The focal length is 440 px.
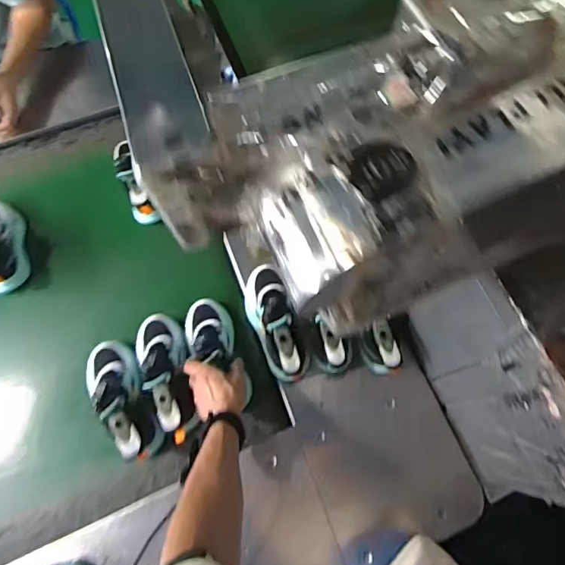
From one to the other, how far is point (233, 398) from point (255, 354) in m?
0.174

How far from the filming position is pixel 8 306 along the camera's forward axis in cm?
94.6

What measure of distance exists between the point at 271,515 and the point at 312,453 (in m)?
0.105

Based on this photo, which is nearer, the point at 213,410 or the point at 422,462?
the point at 213,410

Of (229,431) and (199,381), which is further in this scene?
(199,381)

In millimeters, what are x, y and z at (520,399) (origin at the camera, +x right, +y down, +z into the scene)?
(261, 123, 483)

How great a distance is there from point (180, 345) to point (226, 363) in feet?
0.332

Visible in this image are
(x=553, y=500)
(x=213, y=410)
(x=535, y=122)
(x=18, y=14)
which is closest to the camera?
(x=535, y=122)

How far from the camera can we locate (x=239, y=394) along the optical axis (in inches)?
28.37

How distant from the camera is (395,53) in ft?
0.717

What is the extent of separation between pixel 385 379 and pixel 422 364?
6.9 cm

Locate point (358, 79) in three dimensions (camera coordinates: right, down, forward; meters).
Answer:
(0.042, -0.112, 0.222)

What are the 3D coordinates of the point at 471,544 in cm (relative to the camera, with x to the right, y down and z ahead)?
(46.7, 61.7, 115.1)

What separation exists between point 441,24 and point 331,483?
73.3cm

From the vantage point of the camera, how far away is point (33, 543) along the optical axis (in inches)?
31.55

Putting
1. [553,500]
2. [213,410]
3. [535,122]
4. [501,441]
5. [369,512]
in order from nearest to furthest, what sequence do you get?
1. [535,122]
2. [553,500]
3. [501,441]
4. [213,410]
5. [369,512]

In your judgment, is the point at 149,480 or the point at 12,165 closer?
the point at 149,480

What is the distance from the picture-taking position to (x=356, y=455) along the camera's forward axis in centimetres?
78.7

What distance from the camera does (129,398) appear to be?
0.785m

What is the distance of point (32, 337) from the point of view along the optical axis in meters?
0.992

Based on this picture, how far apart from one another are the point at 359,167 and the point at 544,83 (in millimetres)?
116

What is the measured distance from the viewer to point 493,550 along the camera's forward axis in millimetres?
1133

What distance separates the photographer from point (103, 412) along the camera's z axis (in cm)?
75.4
